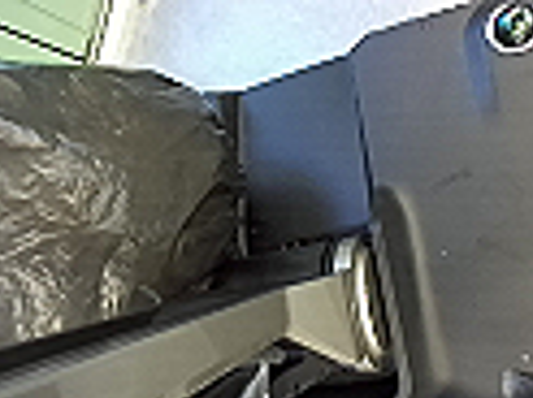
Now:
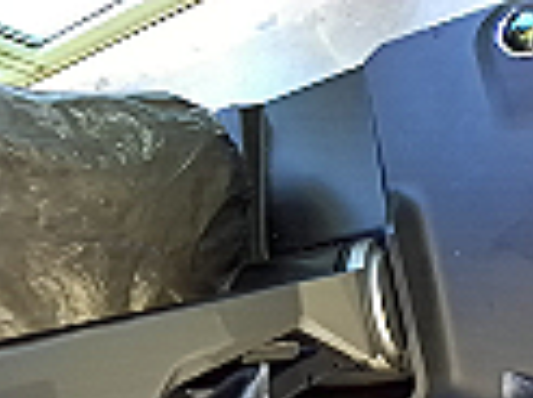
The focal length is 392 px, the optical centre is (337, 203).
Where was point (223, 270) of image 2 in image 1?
[205, 265]
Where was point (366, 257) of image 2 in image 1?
[352, 256]
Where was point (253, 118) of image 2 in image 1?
[231, 106]
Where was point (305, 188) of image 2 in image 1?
[288, 181]
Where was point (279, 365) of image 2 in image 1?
[272, 367]
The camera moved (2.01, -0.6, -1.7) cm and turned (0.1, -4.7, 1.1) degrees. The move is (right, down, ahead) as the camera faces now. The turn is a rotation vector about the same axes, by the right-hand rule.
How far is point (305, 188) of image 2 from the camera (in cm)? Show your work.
Match in image 1: (288, 181)
Lens distortion: small
Without the rotation = (288, 181) rotated by (-0.1, 4.7, -1.1) degrees = (320, 182)
Disparity in x = 320 - 305 = 15 px
Pixels from centre = 320 - 337 = -17 px
Depth = (focal length * move right - pixels from centre * move ahead) / disparity = (392 * 2.01 - (-17) * (-1.7)) / 15 = (787.92 - 28.9) / 15 = 759.02 / 15 = 50.6 cm
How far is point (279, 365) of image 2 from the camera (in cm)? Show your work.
Match in image 1: (272, 367)
Lens distortion: small
Without the rotation = (272, 367) rotated by (-0.1, 4.7, -1.1) degrees = (308, 367)
Disparity in x = 308 - 279 = 29 px
Pixels from centre = 308 - 337 = -29 px
Depth = (focal length * move right - pixels from centre * move ahead) / disparity = (392 * 2.01 - (-29) * (-1.7)) / 29 = (787.92 - 49.3) / 29 = 738.62 / 29 = 25.5 cm
